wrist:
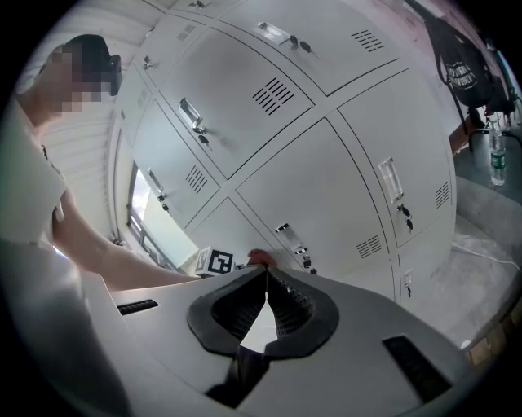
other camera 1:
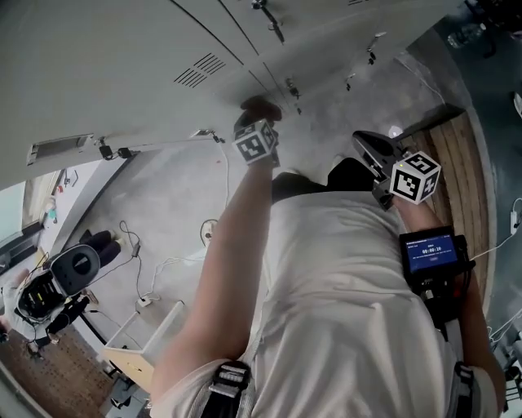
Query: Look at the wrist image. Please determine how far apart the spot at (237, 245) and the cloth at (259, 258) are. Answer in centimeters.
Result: about 8.1 cm
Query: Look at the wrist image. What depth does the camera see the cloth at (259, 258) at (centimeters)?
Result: about 33.8 cm
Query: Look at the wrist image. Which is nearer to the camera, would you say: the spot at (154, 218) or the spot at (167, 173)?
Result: the spot at (167, 173)
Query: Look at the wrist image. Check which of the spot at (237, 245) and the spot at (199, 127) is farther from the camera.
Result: the spot at (237, 245)
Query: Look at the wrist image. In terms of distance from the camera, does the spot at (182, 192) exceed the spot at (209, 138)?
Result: yep
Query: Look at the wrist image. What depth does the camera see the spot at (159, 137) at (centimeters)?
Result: about 29.3 cm
